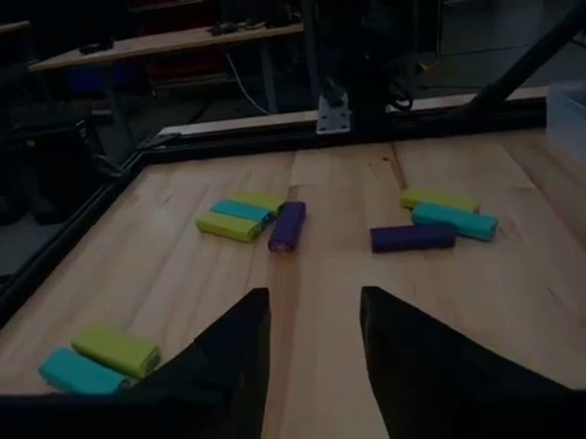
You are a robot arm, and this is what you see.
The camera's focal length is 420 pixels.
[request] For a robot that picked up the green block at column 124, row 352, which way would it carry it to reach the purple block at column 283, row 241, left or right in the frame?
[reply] right
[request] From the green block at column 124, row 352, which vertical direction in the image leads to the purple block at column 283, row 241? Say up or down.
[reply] up
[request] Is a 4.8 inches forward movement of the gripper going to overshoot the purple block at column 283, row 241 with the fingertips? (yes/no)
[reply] no
